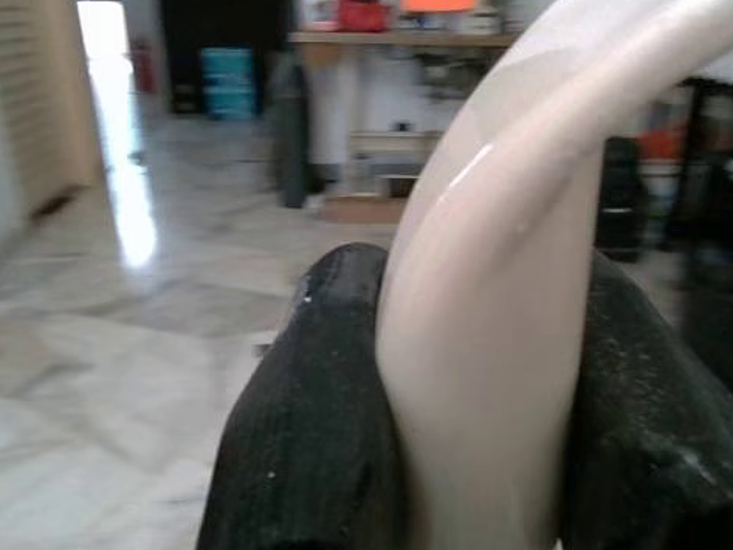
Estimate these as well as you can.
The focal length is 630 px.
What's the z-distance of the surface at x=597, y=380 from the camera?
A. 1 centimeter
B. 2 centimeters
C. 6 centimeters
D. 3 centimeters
C
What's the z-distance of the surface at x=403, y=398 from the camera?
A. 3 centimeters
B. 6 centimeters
B
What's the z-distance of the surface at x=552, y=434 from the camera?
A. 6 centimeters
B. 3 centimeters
A
